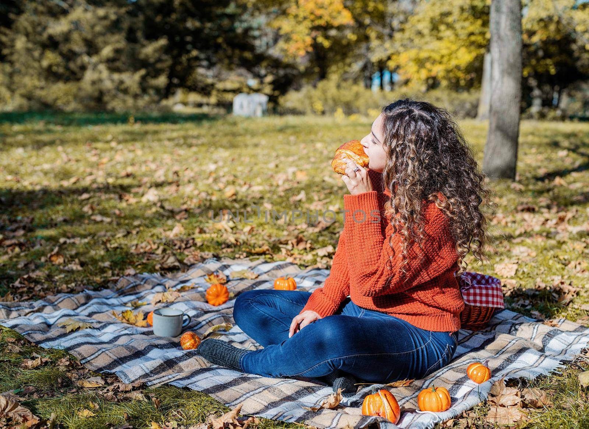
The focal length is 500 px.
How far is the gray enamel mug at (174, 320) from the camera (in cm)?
333.4
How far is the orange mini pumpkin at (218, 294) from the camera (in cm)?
390.2
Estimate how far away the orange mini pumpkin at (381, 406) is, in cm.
229.9
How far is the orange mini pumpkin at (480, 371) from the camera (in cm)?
261.3
